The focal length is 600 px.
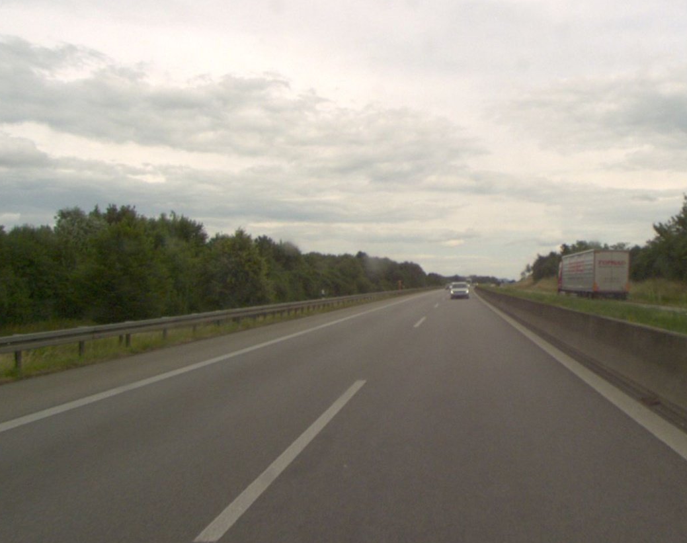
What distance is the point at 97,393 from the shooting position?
35.3 ft

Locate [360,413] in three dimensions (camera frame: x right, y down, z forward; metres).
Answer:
(0.31, 1.85, 7.85)

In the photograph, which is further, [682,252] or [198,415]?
[682,252]

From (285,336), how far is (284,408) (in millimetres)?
11762

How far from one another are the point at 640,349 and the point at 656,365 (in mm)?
781

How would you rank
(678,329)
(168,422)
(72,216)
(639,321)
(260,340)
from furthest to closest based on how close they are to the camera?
(72,216)
(260,340)
(639,321)
(678,329)
(168,422)

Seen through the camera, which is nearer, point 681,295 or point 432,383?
point 432,383

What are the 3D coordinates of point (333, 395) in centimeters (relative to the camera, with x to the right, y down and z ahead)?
(-4, 188, 929)

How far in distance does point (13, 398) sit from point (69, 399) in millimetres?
1138

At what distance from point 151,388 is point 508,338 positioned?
31.3 ft

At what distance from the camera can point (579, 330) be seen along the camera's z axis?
12.2 metres

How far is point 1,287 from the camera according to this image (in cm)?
4782

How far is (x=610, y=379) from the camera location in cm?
879

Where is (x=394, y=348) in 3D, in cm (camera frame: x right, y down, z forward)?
(145, 197, 1529)

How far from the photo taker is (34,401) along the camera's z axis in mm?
10301

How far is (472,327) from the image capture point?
67.8 ft

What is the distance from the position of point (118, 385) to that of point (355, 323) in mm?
14450

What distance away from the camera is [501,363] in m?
11.6

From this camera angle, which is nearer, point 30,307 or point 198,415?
point 198,415

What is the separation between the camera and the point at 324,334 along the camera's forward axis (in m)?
20.4

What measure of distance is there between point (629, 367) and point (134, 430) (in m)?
6.73

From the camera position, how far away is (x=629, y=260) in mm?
38228

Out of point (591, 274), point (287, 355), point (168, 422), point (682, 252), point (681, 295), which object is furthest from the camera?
point (682, 252)
